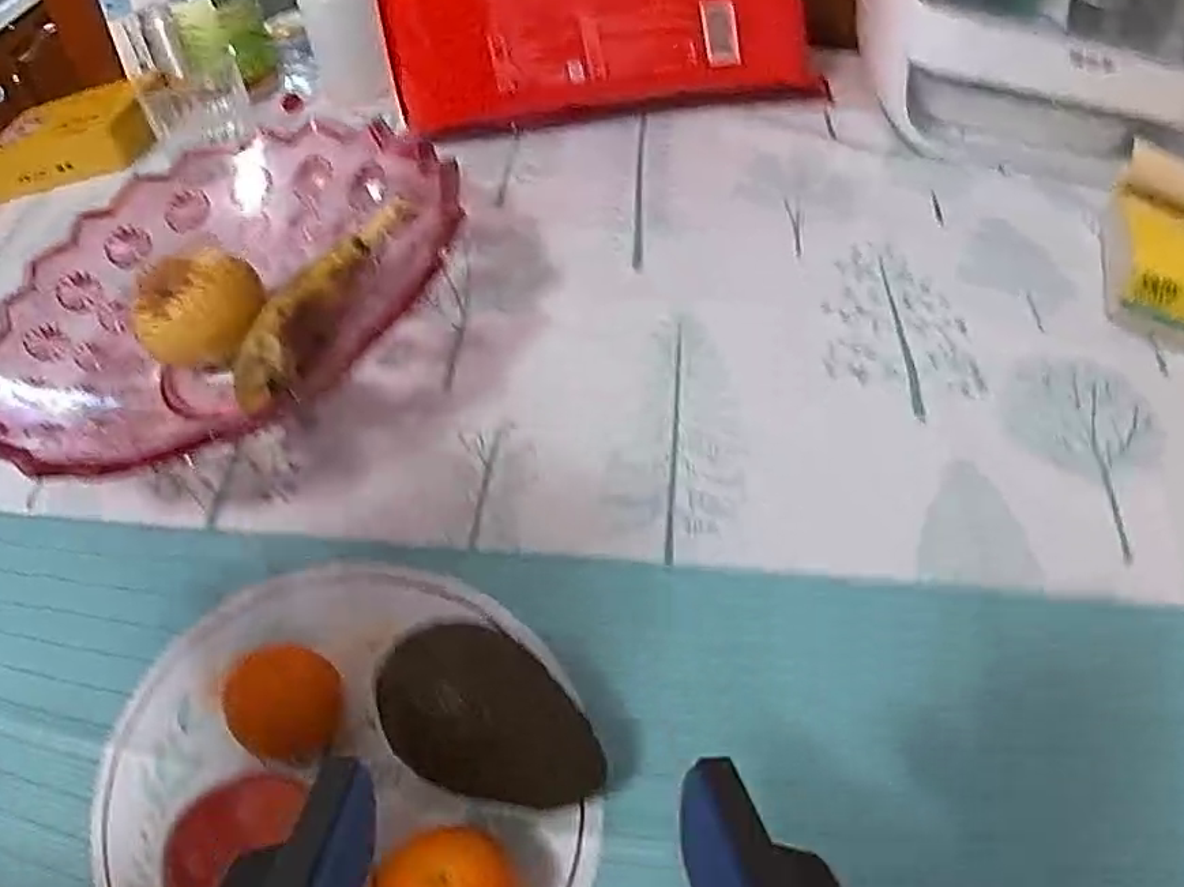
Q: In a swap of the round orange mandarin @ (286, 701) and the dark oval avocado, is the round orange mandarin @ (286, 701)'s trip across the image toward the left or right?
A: right
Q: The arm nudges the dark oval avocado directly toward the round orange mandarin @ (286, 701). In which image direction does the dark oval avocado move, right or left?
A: left
